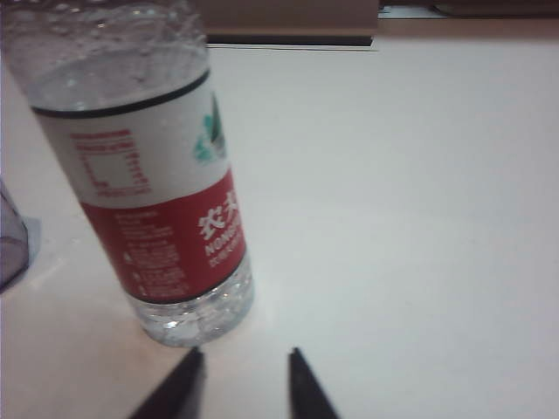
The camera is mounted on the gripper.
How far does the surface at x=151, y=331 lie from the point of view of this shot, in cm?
Roughly 19.0 centimetres from the viewpoint.
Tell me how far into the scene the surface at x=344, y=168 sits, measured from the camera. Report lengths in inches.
Somewhere near 12.4 inches.
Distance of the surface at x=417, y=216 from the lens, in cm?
It's roughly 26.4 centimetres from the lens.
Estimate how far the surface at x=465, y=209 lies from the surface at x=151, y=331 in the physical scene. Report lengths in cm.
20.8 centimetres or so.
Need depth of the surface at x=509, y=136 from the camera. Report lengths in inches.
Around 13.1 inches.
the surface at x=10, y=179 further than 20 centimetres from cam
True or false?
true
